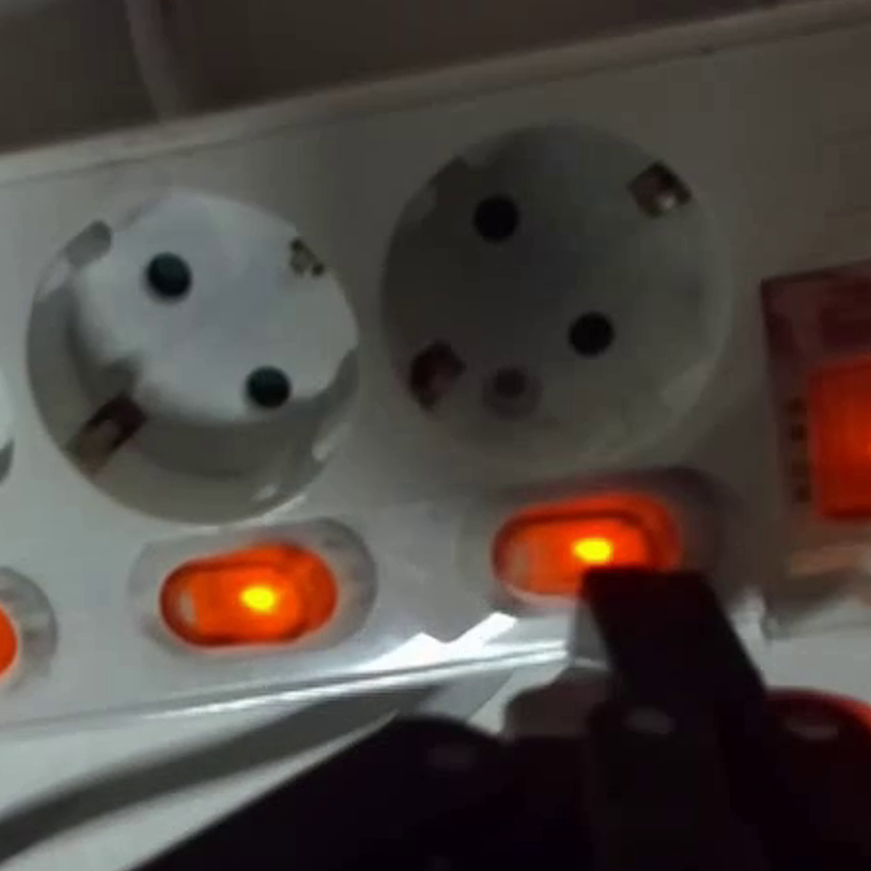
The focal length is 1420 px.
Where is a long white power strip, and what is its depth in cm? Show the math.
Pixel: (333, 328)
Edges: (148, 130), (222, 702)
Size in pixels = √((222 − 148)² + (702 − 130)²) = 577 px
Actual size ≈ 7.2 cm
Depth = focal length × actual size / size in pixels = 1420 × 7.2 / 577 = 17.7 cm
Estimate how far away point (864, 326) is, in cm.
15.9
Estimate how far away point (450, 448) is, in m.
0.170
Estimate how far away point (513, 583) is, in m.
0.175
